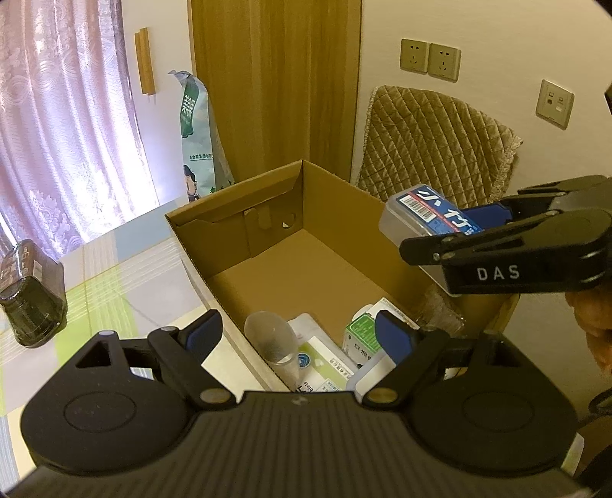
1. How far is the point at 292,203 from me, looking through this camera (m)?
~0.435 meters
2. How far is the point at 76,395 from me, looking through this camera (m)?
~0.046 meters
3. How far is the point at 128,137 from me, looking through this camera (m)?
~1.074 meters
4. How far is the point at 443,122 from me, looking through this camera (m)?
~0.576 meters
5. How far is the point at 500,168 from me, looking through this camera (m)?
~0.489 meters
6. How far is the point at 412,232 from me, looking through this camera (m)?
~0.182 meters
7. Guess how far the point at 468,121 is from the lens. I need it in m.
~0.524 meters
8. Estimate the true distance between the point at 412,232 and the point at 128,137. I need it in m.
~1.329 meters
